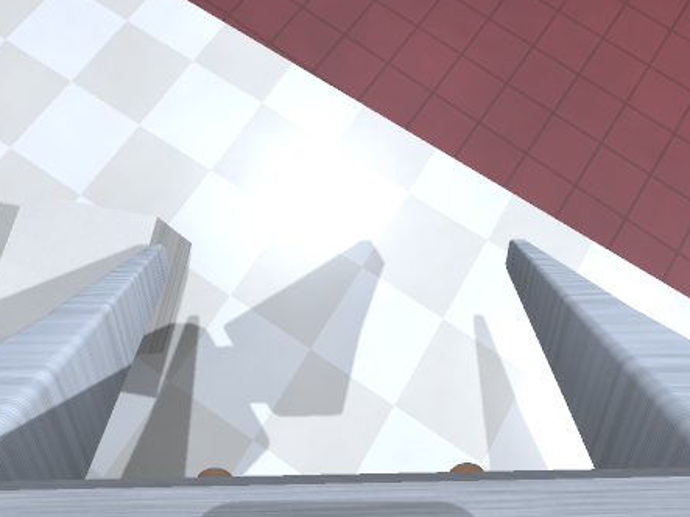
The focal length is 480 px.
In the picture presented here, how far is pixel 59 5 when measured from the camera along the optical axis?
21.6cm

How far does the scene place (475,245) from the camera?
207 millimetres

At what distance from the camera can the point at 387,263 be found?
0.20m

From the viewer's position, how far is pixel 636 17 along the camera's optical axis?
23.1cm

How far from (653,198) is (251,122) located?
0.18 m

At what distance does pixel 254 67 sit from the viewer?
215 millimetres

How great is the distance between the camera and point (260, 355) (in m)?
0.20

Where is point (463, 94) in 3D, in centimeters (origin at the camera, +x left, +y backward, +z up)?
(-5.5, -21.9, 7.7)

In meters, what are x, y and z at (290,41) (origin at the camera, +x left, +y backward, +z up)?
(0.026, -0.219, 0.103)

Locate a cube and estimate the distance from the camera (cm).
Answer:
[73,259], 15.3 cm

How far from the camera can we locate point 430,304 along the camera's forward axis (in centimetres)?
20.1

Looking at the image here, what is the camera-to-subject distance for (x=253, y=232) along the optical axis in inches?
7.98
